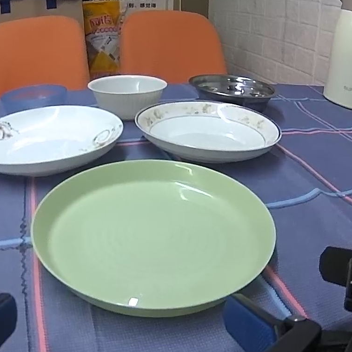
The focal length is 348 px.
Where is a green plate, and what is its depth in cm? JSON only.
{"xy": [152, 235], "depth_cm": 26.4}
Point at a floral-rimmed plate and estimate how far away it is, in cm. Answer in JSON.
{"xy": [207, 129], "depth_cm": 43.9}
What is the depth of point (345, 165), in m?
0.366
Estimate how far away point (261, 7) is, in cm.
97.8
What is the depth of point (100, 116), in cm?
41.8
